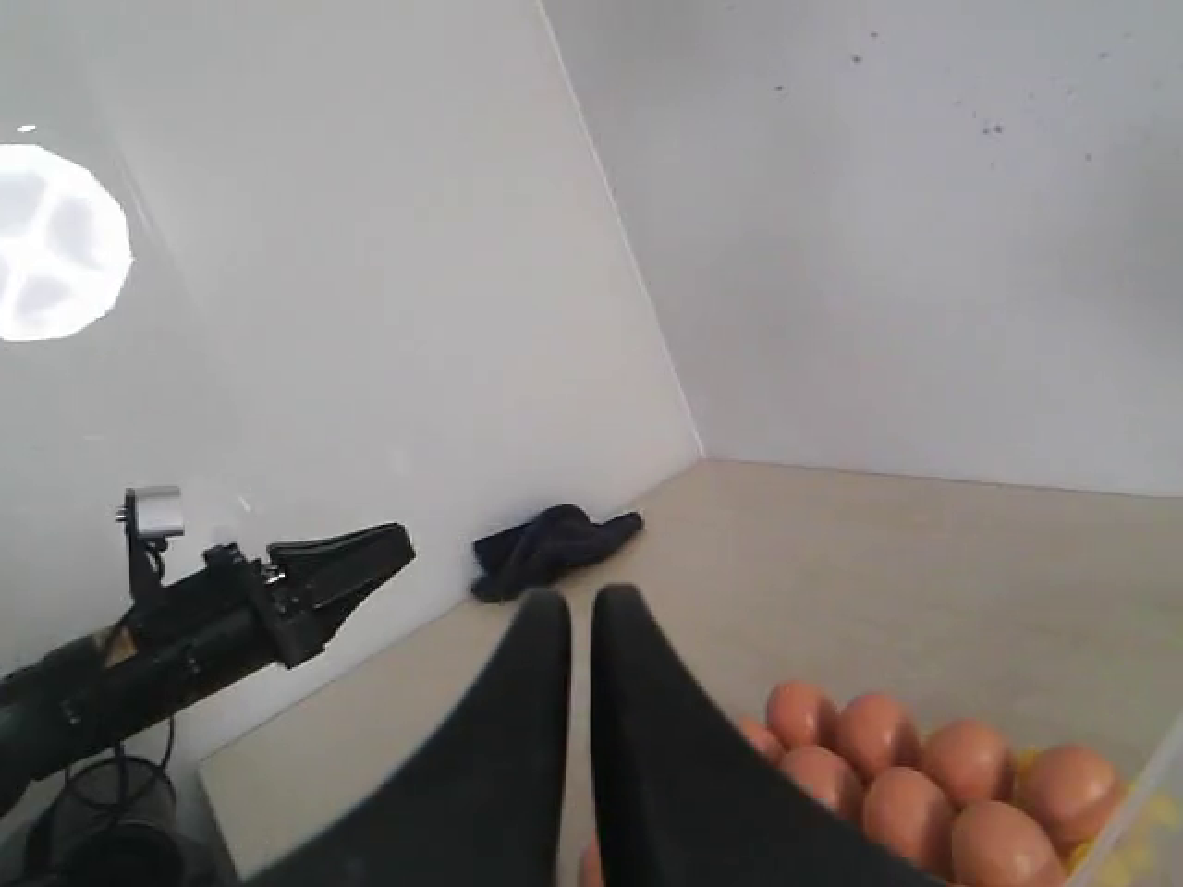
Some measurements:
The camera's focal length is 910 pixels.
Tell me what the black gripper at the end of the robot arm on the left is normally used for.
It is normally used for grasping, holding and moving objects.
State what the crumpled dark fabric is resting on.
The crumpled dark fabric is resting on the light-coloured tabletop, near the white wall.
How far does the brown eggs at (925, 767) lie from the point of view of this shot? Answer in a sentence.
From the viewpoint of this photo, the brown eggs at (925, 767) is 452 millimeters away.
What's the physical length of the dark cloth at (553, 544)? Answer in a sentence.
The longest side of the dark cloth at (553, 544) is approximately 193 millimeters.
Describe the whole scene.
A light-coloured table stands against plain white walls, with a group of brown eggs in a yellow holder at the lower right and a crumpled dark cloth farther back. A black robot arm with a gripper reaches in from the left, below a bright round light. Two dark gripper fingers extend up from the bottom of the view.
